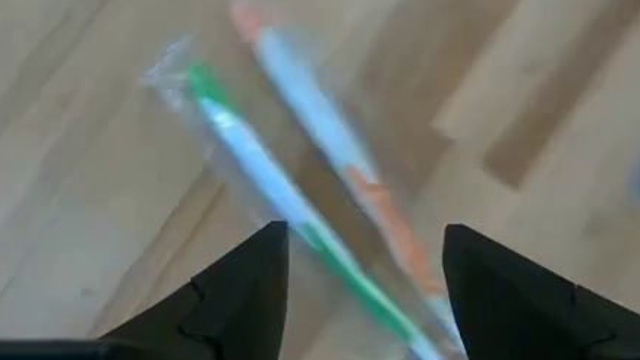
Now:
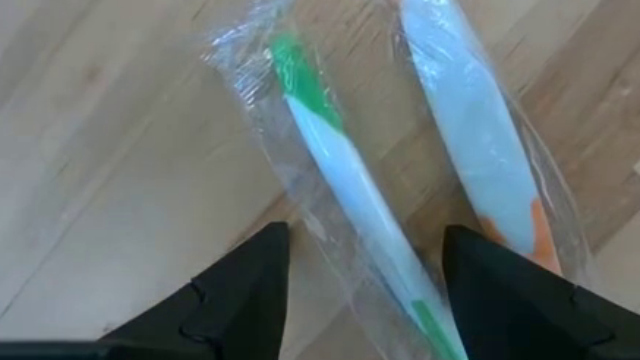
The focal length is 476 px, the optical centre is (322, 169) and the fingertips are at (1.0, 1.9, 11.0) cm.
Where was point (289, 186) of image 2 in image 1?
[211, 161]
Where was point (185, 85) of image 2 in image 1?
[131, 101]
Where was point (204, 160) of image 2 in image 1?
[150, 149]
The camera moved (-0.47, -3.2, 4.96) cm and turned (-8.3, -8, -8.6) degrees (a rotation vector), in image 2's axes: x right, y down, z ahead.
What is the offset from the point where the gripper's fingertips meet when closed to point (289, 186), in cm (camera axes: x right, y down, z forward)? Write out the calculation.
Same point in image 1: (211, 161)
Lens distortion: small
Without the rotation = (211, 161) rotated by (8.3, 8, 8.6) degrees = (286, 81)
Shift in y = 81 - 186 = -105 px
Pixels from centre = 81 - 169 = -88 px
Depth = (focal length * move down - pixels from centre * move ahead) / shift = (476 * (-3.2) - (-88) * 4.96) / (-105) = (-1523.2 - (-436.48)) / (-105) = -1086.72 / (-105) = 10.3 cm
Right of the camera = (x - centre x) * depth / focal length = (289 - 322) * 10.3 / 476 = -0.7 cm
Down from the camera = (y - centre y) * depth / focal length = (186 - 169) * 10.3 / 476 = 0.4 cm
From the fingertips = (right, down, depth) - fingertips = (-0.7, 0.4, 10.3) - (1.0, 1.9, 11.0) = (-1.7, -1.5, -0.7) cm
Would closing now pinch that exact spot? maybe
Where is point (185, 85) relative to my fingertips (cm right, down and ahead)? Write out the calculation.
Same point in image 1: (131, 101)
Lens distortion: small
Without the rotation = (131, 101) rotated by (8.3, 8, 8.6) degrees = (216, 10)
Shift in y = 10 - 85 = -75 px
Pixels from centre = 10 - 169 = -159 px
Depth = (focal length * move down - pixels from centre * move ahead) / shift = (476 * (-3.2) - (-159) * 4.96) / (-75) = (-1523.2 - (-788.64)) / (-75) = -734.56 / (-75) = 9.8 cm
Right of the camera = (x - centre x) * depth / focal length = (185 - 322) * 9.8 / 476 = -2.8 cm
Down from the camera = (y - centre y) * depth / focal length = (85 - 169) * 9.8 / 476 = -1.7 cm
From the fingertips = (right, down, depth) - fingertips = (-2.8, -1.7, 9.8) - (1.0, 1.9, 11.0) = (-3.8, -3.6, -1.2) cm
Would closing now pinch that exact spot? no
